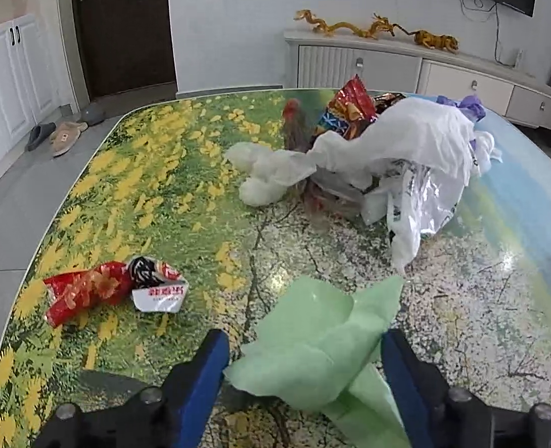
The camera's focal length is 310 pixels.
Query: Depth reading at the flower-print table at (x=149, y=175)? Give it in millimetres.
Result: 266 mm
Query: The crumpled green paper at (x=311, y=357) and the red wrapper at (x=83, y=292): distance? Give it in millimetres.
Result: 131 mm
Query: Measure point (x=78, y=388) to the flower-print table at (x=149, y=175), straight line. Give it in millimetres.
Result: 191 mm
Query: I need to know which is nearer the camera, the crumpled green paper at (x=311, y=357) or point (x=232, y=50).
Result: the crumpled green paper at (x=311, y=357)
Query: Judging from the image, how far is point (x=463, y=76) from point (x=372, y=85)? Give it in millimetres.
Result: 510 mm
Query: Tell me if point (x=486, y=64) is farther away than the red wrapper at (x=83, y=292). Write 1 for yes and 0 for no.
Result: 1
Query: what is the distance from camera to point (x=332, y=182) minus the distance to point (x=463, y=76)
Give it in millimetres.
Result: -1041 mm
